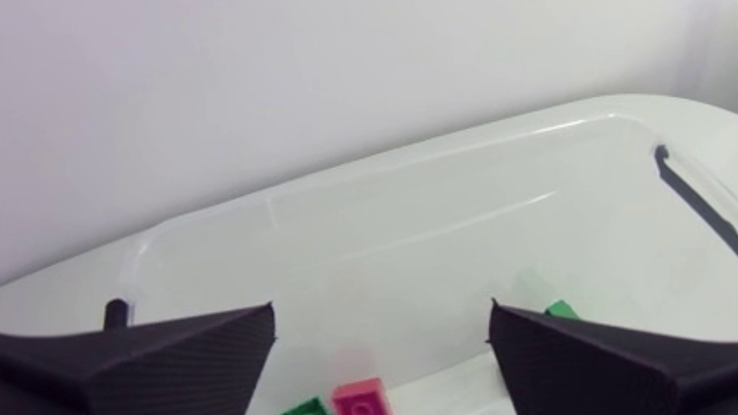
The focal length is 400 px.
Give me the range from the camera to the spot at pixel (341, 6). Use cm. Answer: Approximately 36.6 cm.
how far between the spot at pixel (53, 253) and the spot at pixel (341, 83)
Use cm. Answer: Approximately 42.3 cm.
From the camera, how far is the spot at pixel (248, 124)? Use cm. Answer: Approximately 41.2 cm.
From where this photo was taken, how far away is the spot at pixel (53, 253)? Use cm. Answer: Approximately 39.6 cm.
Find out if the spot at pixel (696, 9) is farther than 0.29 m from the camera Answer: Yes.
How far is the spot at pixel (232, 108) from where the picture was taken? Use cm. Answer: Approximately 39.3 cm.
